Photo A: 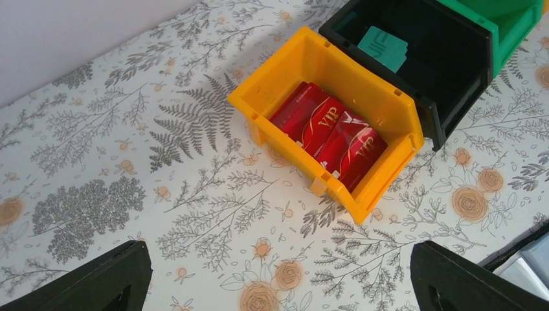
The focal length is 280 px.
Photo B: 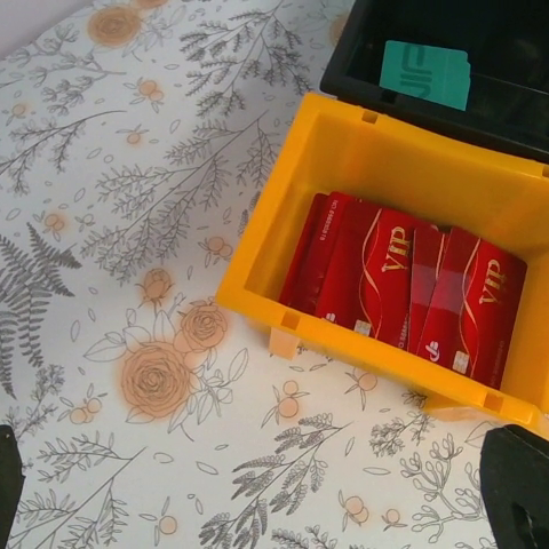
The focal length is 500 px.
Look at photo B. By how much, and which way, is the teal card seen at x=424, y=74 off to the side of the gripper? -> That's 0.114 m to the right.
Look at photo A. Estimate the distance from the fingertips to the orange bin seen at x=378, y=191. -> The fingertips are 0.222 m from the orange bin seen at x=378, y=191.
